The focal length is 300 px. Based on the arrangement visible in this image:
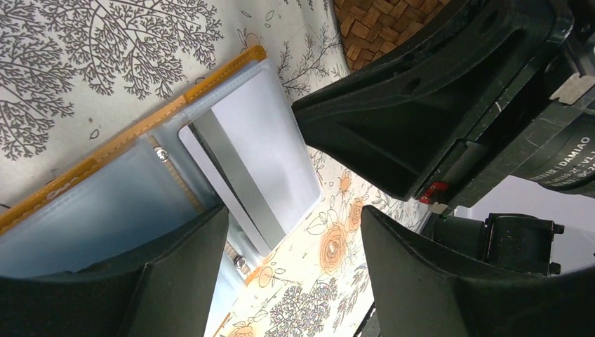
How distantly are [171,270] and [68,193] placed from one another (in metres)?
0.051

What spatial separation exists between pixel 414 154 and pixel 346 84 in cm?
4.9

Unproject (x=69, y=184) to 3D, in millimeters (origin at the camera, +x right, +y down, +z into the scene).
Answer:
(-79, 5, 102)

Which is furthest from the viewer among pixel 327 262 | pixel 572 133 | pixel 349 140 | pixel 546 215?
pixel 546 215

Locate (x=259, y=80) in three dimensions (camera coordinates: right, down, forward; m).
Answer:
(-0.019, -0.045, 0.149)

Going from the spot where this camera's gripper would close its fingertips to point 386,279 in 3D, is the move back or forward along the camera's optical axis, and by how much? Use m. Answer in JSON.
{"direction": "back", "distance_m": 0.042}

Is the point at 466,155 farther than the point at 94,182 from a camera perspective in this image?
Yes

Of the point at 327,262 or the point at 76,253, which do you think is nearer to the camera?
the point at 76,253

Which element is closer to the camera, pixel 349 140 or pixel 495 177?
pixel 495 177

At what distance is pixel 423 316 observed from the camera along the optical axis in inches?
3.01

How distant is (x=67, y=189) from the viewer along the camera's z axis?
10.2 cm

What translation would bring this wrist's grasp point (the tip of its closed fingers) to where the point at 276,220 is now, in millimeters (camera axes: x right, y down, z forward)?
(-11, 8, 21)

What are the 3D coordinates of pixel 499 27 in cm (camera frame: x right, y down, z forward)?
(6.1, -4.4, 9.1)

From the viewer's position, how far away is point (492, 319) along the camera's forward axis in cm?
5.3

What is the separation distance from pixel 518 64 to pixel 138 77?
0.135 meters

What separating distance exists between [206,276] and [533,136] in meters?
0.128

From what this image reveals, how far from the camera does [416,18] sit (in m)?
0.188

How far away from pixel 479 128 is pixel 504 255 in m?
0.341

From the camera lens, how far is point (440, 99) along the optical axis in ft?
0.397

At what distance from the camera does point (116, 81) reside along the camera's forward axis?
111mm

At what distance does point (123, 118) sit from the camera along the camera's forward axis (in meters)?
0.114

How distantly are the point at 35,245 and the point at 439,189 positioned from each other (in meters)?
0.162

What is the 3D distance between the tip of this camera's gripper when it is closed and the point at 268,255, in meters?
0.051

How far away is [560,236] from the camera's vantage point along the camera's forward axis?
35.1cm

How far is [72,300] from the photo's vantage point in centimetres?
4.8

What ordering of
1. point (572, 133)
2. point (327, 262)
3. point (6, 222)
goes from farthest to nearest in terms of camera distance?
point (327, 262) → point (572, 133) → point (6, 222)

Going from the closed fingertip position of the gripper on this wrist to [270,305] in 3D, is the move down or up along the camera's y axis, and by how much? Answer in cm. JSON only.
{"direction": "down", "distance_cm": 6.6}
